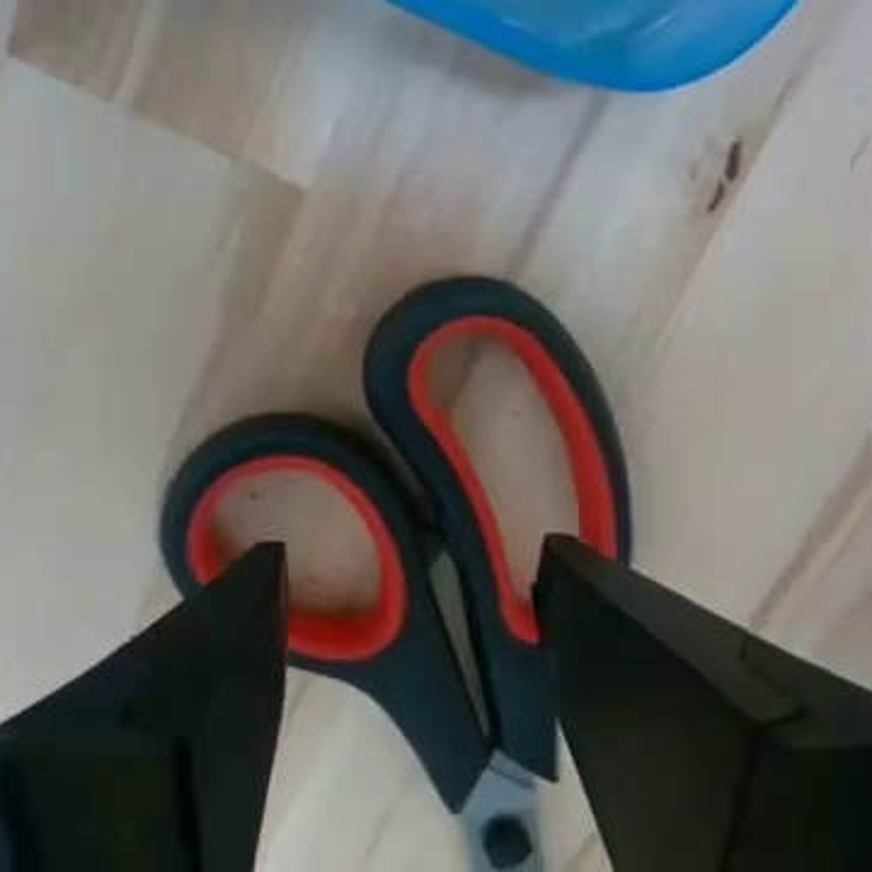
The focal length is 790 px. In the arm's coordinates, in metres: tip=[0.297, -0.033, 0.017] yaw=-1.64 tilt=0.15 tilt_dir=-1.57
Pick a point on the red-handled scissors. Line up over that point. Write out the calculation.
Red-handled scissors: pixel (405, 536)
Going straight down, the gripper lands at: (379, 503)
Gap right in the picture ~ 0.004 m
Gap up in the picture ~ -0.006 m
Picture right, in the arm's axes = (cos(yaw), sin(yaw)) = (cos(-1.64), sin(-1.64)) = (-0.069, -0.998)
Picture up, in the arm's axes = (-sin(yaw), cos(yaw)) = (0.998, -0.069)
Move = gap right * picture right + gap up * picture up = 0.004 * (-0.069, -0.998) + (-0.006) * (0.998, -0.069) = (-0.006, -0.004) m
Goal = tip + move = (0.297, -0.033) + (-0.006, -0.004) = (0.291, -0.037) m
Distance to move = sqrt((-0.006)**2 + (-0.004)**2) = 0.007 m
Lined up before the move (within 0.02 m)? 0.007 < 0.02, so yes
